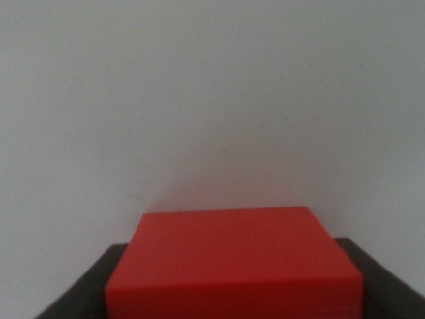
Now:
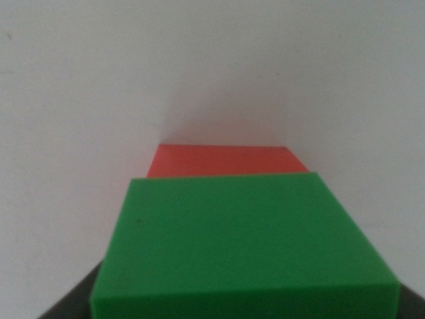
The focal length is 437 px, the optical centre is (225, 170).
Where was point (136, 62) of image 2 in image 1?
[106, 122]
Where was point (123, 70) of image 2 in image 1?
[92, 133]
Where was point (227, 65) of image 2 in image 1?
[220, 114]
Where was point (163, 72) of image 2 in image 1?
[141, 130]
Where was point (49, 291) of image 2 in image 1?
out of view
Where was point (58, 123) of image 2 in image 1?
[18, 205]
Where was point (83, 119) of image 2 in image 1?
[49, 197]
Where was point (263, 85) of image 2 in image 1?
[267, 135]
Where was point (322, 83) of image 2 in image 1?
[342, 126]
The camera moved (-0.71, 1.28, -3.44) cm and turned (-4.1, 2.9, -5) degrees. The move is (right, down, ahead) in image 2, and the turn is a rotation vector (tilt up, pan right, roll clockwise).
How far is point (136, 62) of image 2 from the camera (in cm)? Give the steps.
Match in image 1: (106, 122)
Lens distortion: small
With the camera's turn undone = (106, 122) rotated by (4.1, -2.9, 5) degrees = (87, 78)
Disparity in x = 87 − 136 = -49 px
Pixels from centre = 87 − 225 = -138 px
Depth = (focal length × move right − pixels from centre × move ahead) / disparity = (437 × (-0.71) − (-138) × (-3.44)) / (-49) = (-310.27 − 474.72) / (-49) = -784.99 / (-49) = 16.0 cm
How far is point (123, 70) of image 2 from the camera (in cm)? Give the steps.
Match in image 1: (92, 133)
Lens distortion: small
With the camera's turn undone = (92, 133) rotated by (4.1, -2.9, 5) degrees = (71, 88)
Disparity in x = 71 − 123 = -52 px
Pixels from centre = 71 − 225 = -154 px
Depth = (focal length × move right − pixels from centre × move ahead) / disparity = (437 × (-0.71) − (-154) × (-3.44)) / (-52) = (-310.27 − 529.76) / (-52) = -840.03 / (-52) = 16.2 cm
